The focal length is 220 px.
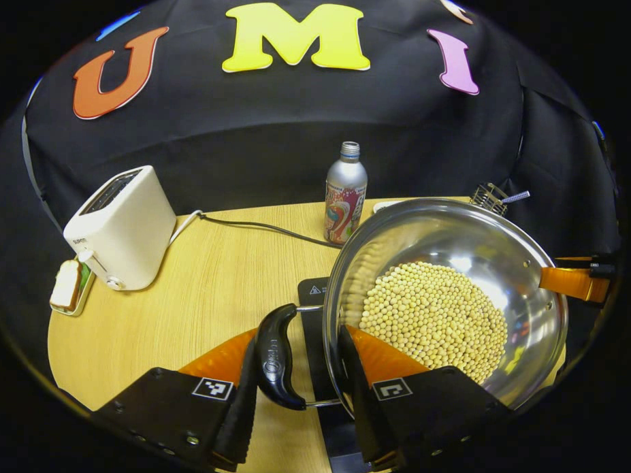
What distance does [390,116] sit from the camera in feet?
1.49

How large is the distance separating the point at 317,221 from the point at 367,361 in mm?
339

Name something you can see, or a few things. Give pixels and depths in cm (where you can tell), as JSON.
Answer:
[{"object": "steel pot", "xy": [460, 241], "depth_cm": 19.5}, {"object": "white toaster", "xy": [120, 226]}, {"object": "wooden table", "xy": [202, 295], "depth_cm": 27.0}, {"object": "sandwich plate", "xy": [68, 292]}, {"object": "bottle", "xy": [345, 193], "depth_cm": 28.1}]

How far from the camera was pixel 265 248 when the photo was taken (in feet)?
1.15

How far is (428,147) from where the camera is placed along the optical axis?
0.52m

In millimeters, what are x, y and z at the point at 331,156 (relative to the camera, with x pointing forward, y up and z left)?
(509, 225, -42)

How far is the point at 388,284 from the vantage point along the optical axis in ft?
0.62

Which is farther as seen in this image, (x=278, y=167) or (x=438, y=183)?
(x=438, y=183)

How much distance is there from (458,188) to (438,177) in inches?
4.00

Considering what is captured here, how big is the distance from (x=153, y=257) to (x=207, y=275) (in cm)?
10.6

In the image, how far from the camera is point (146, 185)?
279mm

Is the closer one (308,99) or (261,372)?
(261,372)

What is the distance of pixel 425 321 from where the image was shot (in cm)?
15.6

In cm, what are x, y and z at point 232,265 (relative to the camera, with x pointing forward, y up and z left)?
(31.8, -5.2, 12.9)

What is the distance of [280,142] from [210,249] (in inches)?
12.42

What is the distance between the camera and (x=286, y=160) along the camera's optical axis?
0.50 meters

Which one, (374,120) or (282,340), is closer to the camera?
(282,340)

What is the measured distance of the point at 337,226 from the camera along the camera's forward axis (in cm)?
32.7
